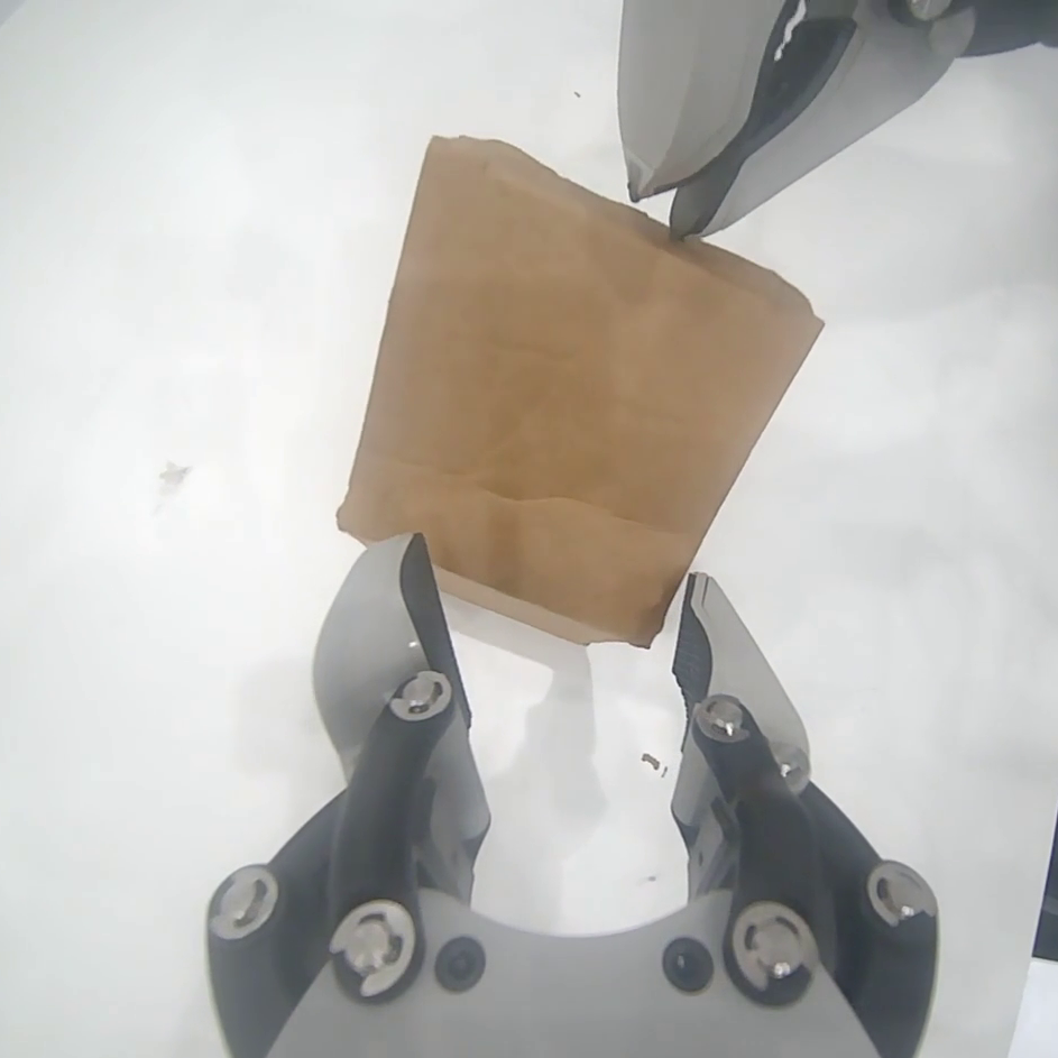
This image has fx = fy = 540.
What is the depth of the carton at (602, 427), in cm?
11.6
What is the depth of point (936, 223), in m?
0.289
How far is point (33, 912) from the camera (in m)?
0.162
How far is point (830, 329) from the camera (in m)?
0.262
